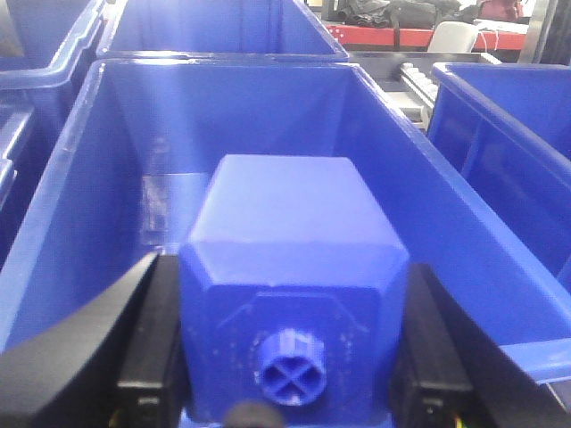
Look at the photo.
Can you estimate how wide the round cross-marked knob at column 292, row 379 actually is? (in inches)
0.4 inches
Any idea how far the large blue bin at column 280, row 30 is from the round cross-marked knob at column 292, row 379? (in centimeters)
97.0 centimeters
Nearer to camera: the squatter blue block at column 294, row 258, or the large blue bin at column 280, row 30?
The squatter blue block
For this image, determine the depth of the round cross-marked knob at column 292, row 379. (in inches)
3.1 inches
